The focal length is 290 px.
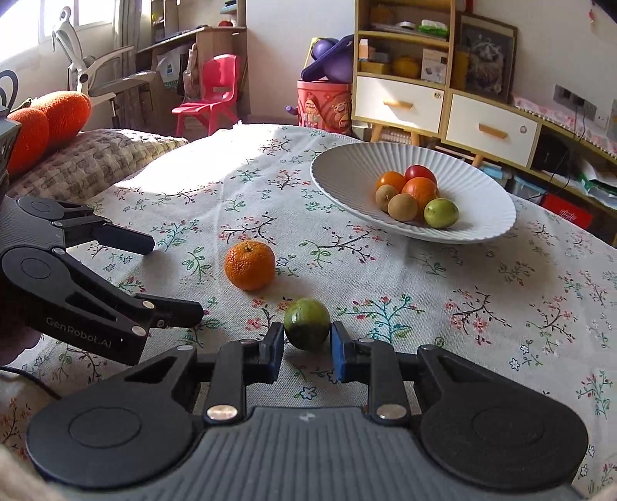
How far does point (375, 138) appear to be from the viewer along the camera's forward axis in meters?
1.115

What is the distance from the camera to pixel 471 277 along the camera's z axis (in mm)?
208

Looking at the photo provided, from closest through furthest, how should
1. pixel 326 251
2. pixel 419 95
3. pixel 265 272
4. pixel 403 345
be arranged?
pixel 403 345, pixel 265 272, pixel 326 251, pixel 419 95

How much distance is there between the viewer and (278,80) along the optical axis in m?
1.391

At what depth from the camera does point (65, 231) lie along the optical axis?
135 millimetres

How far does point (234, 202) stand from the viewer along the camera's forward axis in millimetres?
289

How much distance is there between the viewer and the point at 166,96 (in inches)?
61.09

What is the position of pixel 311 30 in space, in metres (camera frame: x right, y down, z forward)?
(0.026, -1.186, 1.115)

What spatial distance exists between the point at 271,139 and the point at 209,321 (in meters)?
0.331

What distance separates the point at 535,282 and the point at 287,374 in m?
0.234

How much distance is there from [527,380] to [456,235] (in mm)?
121

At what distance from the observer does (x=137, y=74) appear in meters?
1.164

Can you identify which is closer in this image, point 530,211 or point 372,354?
point 372,354

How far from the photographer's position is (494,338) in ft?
0.535

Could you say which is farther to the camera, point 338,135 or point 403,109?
point 403,109

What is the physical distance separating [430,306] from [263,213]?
0.168 metres

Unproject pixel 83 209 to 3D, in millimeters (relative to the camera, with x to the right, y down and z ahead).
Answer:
(-175, -42, 172)

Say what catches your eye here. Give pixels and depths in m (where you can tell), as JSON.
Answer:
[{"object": "bowl", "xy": [486, 227]}, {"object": "white office chair", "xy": [83, 80]}, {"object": "green fruit", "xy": [307, 323], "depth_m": 0.133}, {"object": "bright window", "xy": [23, 27]}]
